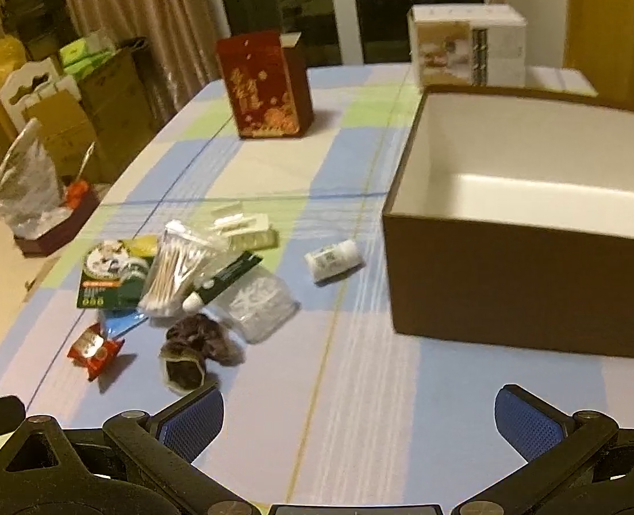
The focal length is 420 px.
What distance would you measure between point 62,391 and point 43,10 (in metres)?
2.151

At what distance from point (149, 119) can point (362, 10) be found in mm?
1025

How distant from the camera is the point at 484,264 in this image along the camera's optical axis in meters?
0.270

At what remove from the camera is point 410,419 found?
0.951 ft

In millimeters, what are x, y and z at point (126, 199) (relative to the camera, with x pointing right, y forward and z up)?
(-296, 621, 93)

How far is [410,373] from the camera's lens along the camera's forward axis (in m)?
0.319

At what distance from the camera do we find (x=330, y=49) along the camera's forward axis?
1918 mm

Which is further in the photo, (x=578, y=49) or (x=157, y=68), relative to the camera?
(x=157, y=68)

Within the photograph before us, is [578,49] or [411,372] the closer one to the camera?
[411,372]

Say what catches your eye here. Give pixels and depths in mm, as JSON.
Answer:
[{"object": "brown box", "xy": [575, 283], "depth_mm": 253}]

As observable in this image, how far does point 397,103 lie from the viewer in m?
0.680

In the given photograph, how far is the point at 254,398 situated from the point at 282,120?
1.421 feet

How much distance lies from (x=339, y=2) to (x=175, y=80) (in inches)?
30.96

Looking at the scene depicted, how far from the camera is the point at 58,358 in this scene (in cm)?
40.0

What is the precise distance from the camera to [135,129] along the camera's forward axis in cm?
148.5

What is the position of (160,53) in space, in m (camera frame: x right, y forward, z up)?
(-0.682, 1.623, 0.879)

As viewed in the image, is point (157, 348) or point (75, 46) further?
point (75, 46)

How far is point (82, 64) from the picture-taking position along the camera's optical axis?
4.168 feet
